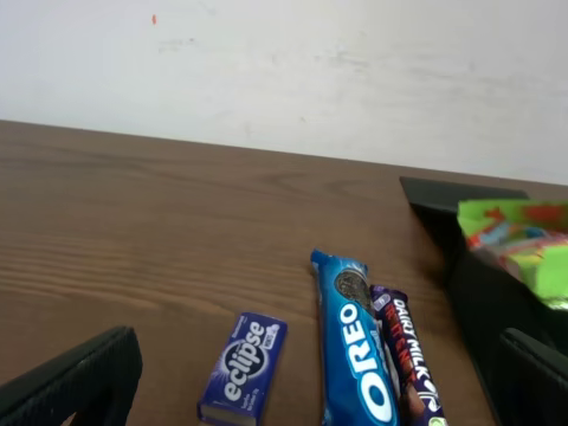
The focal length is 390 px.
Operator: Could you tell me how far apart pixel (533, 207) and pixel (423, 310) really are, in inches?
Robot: 5.1
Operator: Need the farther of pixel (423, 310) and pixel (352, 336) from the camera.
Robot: pixel (423, 310)
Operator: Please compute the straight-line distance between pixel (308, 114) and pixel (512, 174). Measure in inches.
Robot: 14.4
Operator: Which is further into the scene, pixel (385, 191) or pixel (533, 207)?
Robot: pixel (385, 191)
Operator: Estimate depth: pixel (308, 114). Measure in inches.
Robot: 23.8
